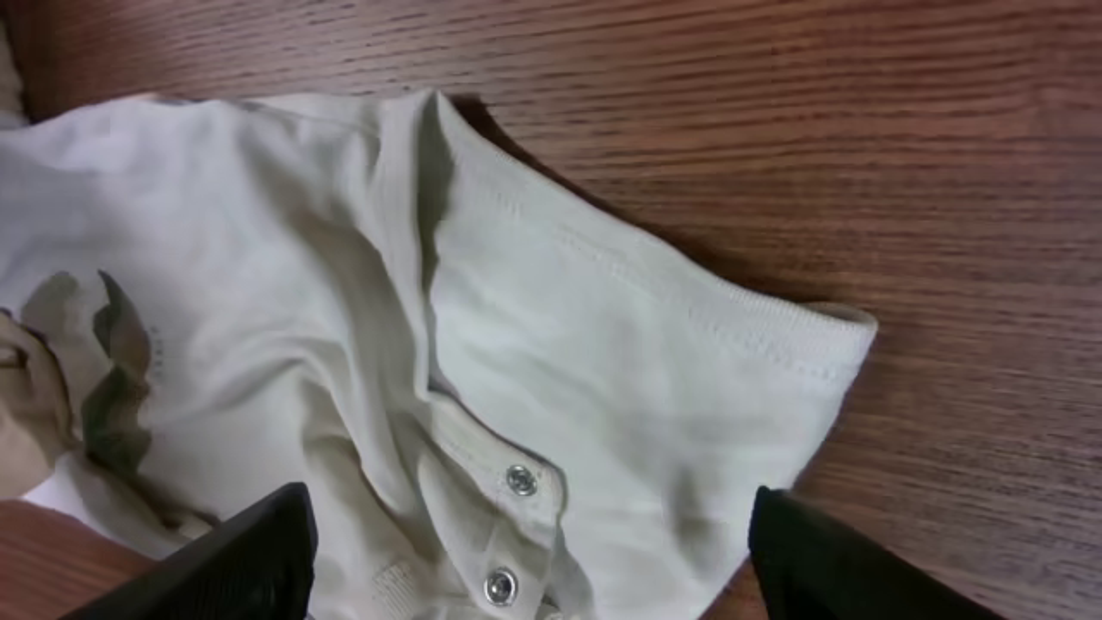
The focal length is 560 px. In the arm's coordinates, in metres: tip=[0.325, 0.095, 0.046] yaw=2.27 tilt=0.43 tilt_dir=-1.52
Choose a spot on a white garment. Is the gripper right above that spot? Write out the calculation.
White garment: pixel (426, 329)
Where the gripper would land: (618, 408)
Error right in the picture ≈ -0.058 m
Error up in the picture ≈ 0.015 m
Picture right, in the arm's axes = (cos(yaw), sin(yaw)) = (cos(2.27), sin(2.27)) = (-0.644, 0.765)
Picture up, in the arm's axes = (-sin(yaw), cos(yaw)) = (-0.765, -0.644)
Move = error right × picture right + error up × picture up = -0.058 × (-0.644, 0.765) + 0.015 × (-0.765, -0.644) = (0.026, -0.054) m
Target = tip + move = (0.325, 0.095) + (0.026, -0.054) = (0.351, 0.041) m
Length of the move = √(0.026² + (-0.054)²) = 0.060 m
Lined up (within 0.02 m)? 0.060 ≥ 0.02, so no
